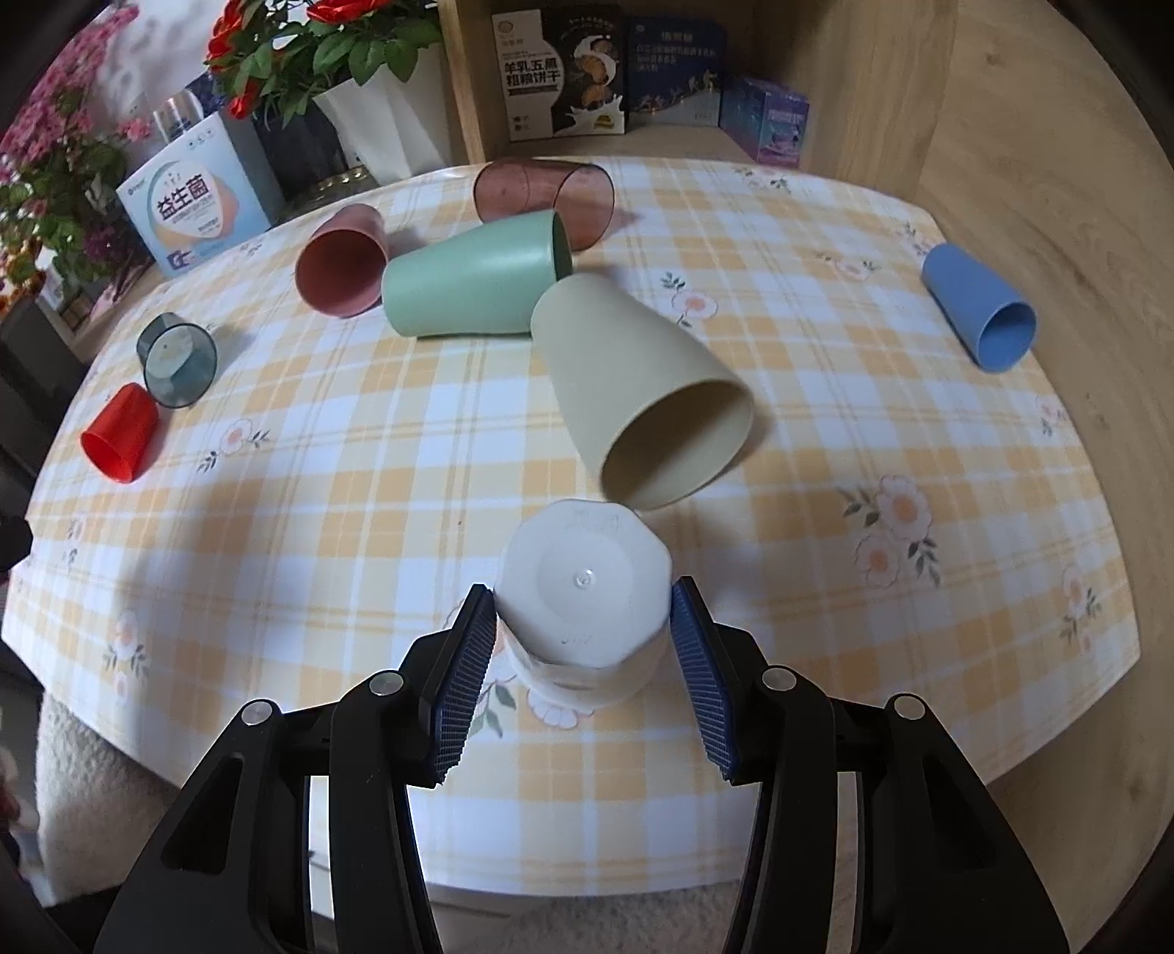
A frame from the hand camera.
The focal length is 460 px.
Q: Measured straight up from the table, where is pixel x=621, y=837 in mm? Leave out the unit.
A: 0
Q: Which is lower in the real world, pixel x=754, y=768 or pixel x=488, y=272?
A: pixel x=488, y=272
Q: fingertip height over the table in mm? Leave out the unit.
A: 53
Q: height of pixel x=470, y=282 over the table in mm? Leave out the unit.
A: 49
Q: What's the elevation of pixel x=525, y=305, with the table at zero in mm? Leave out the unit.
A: 37
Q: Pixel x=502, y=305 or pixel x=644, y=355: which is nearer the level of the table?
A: pixel x=502, y=305
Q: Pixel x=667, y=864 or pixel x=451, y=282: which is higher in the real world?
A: pixel x=451, y=282
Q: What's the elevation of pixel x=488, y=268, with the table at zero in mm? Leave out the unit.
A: 56
